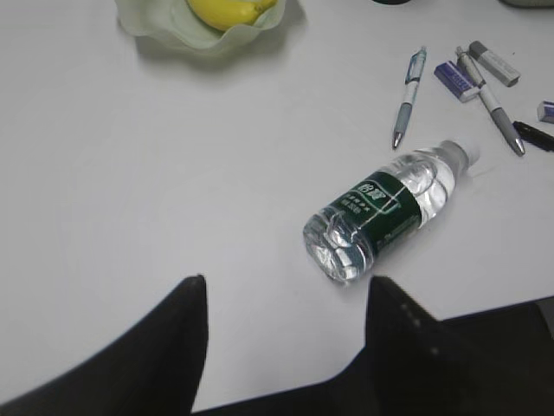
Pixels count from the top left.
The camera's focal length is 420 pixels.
Which way, left or right, should the view swing so the shot moves off the bottle at pixel 391,204 and onto the banana? Answer: left
When shrinking the frame from the left edge only, which survives the crop longest, the banana or the bottle at pixel 391,204? Answer: the bottle
